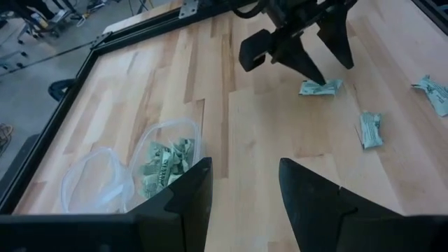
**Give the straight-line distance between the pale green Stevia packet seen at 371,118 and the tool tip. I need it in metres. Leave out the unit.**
0.228

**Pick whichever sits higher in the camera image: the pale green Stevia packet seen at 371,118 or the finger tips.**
the pale green Stevia packet seen at 371,118

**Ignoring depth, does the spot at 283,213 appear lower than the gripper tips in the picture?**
yes

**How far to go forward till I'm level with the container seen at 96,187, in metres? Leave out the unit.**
0.212

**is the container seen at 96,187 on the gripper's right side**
no

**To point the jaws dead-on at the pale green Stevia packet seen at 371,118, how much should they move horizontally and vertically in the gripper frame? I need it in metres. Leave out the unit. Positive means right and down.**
(0.162, 0.025)

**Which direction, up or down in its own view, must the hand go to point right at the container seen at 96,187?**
down

